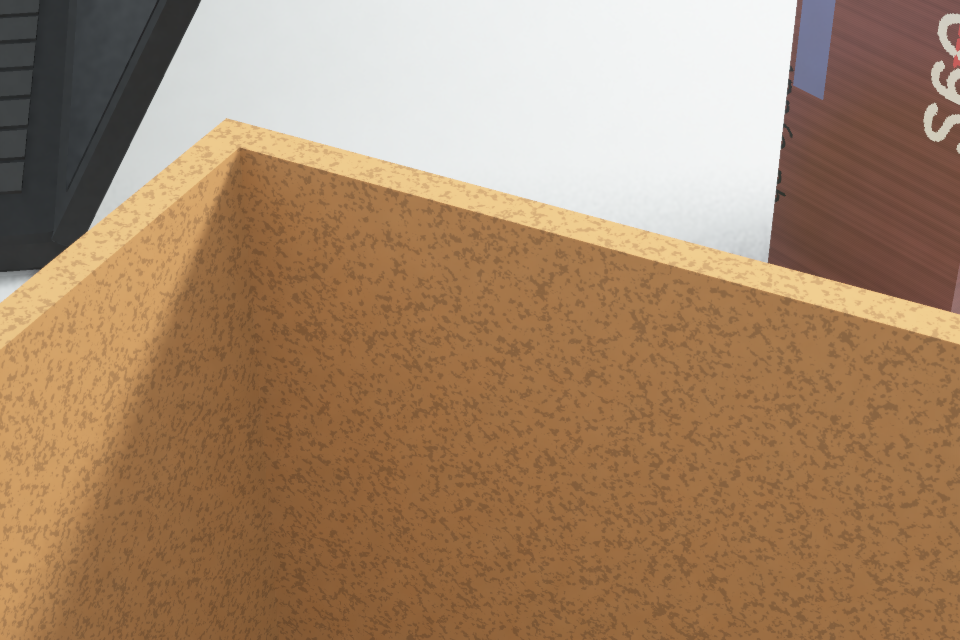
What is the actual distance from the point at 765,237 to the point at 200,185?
32.2cm

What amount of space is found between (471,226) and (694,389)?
0.119ft

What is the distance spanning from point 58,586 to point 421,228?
0.067 meters

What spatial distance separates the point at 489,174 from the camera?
58.2cm

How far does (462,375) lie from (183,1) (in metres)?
0.258

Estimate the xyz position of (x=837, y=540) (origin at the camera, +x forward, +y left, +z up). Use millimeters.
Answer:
(251, -47, -29)

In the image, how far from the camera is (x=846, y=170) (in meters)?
0.438

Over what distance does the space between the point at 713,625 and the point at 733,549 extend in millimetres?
15

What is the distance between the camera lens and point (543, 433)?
265mm

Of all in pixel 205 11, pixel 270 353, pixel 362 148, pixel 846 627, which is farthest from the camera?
pixel 205 11

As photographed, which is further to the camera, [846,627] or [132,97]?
[132,97]

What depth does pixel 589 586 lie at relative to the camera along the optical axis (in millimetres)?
277

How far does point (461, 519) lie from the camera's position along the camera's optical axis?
282 mm

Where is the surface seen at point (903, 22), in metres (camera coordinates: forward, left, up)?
(0.408, -0.091, 0.064)

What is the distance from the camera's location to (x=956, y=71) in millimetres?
402

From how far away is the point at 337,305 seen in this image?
27.0 centimetres

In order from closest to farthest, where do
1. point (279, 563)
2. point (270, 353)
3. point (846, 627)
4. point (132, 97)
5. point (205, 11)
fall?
point (846, 627)
point (270, 353)
point (279, 563)
point (132, 97)
point (205, 11)

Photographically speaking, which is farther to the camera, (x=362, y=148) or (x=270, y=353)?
(x=362, y=148)

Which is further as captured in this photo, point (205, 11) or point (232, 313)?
point (205, 11)

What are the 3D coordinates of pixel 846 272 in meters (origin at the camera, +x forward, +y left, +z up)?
(0.451, -0.087, 0.011)

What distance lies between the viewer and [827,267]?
1.495 feet

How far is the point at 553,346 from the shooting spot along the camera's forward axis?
0.838 ft

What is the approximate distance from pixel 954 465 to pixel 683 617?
5.3 cm
